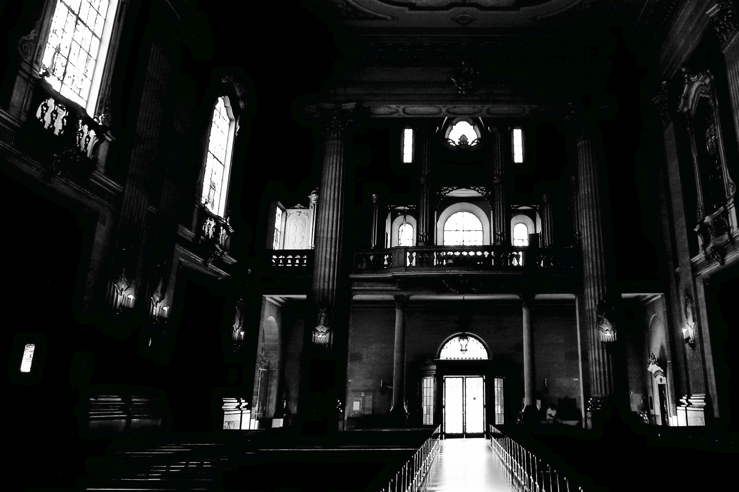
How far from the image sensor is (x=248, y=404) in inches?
693

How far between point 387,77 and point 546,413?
34.6 ft

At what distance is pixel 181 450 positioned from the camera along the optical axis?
989cm

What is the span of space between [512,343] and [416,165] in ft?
20.3

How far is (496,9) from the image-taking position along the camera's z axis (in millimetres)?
16749

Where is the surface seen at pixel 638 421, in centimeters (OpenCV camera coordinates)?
(629, 406, 1545)

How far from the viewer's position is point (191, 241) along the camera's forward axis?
14.1m

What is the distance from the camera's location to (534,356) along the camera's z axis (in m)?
18.6

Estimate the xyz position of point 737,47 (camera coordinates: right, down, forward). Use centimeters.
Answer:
(690, -368, 1148)

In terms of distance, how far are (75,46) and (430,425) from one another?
424 inches

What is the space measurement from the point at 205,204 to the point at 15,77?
6484mm

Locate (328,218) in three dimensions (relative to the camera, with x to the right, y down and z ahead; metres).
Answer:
(-0.99, -0.76, 17.97)

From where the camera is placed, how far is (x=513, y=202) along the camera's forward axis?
68.0 feet

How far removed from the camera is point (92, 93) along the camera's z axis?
10.5 m

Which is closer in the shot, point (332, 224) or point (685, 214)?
point (685, 214)

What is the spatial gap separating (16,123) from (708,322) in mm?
13010

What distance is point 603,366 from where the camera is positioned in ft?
51.9

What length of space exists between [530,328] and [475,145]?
19.9ft

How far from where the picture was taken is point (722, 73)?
499 inches
